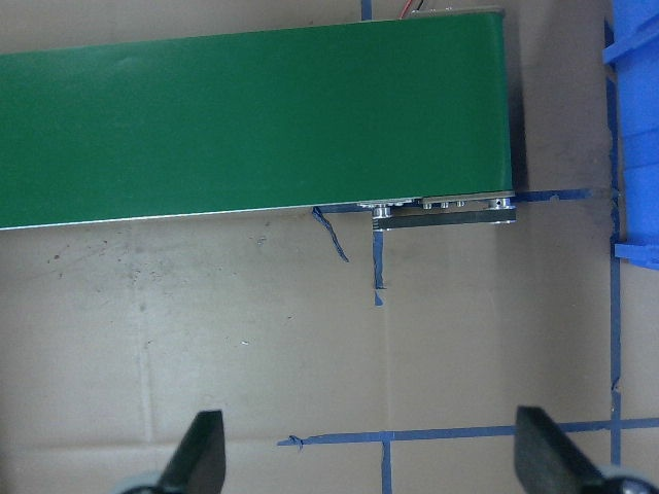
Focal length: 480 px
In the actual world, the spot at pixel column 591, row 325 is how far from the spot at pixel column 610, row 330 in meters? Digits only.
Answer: 0.020
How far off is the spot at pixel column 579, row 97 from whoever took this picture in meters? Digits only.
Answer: 0.474
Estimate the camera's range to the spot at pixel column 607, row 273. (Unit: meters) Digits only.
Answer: 0.485
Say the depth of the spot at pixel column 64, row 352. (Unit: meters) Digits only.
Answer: 0.498
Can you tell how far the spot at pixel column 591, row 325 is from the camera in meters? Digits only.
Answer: 0.488
